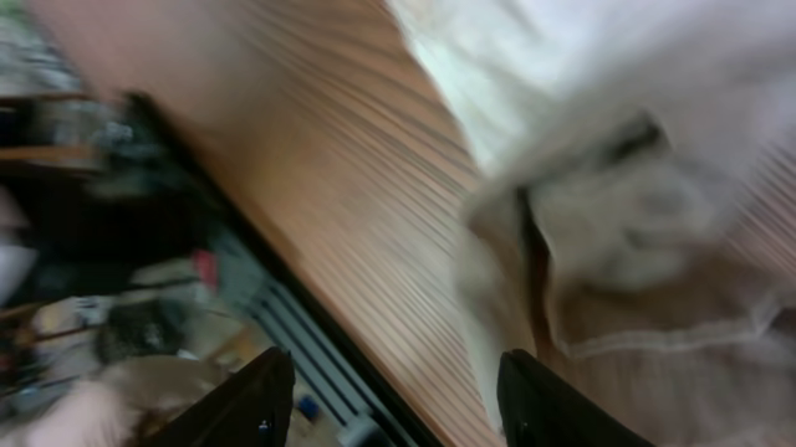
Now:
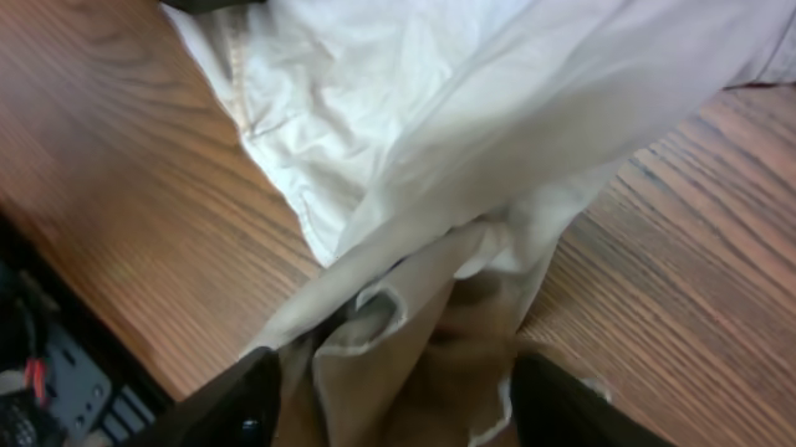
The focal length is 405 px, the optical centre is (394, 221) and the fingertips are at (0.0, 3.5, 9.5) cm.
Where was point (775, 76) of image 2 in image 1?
out of view
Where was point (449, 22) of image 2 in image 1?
out of view
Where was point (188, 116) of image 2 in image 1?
[352, 24]
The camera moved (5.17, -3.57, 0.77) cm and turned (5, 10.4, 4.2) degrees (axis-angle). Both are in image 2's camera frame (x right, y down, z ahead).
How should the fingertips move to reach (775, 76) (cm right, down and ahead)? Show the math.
Same point in image 1: out of view, so can't triangulate
Estimated depth ≈ 16.8 cm
Right of the camera ≈ 16.0 cm
Down from the camera ≈ -6.1 cm
From the fingertips = (right, down, depth) - fingertips = (16.0, -6.1, 16.8) - (0.0, 3.5, 9.5) = (16.0, -9.6, 7.3) cm
If I closed now, would that point be between the fingertips? no
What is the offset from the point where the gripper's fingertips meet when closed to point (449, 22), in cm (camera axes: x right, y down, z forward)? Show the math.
Same point in image 1: out of view, so can't triangulate
Estimated depth ≈ 19.9 cm
Right of the camera = (x - centre x) * depth / focal length = (449 - 394) * 19.9 / 405 = 2.7 cm
Down from the camera = (y - centre y) * depth / focal length = (22 - 221) * 19.9 / 405 = -9.8 cm
From the fingertips = (right, down, depth) - fingertips = (2.7, -9.8, 19.9) - (0.0, 3.5, 9.5) = (2.7, -13.3, 10.4) cm
If I closed now, would that point be between the fingertips? no
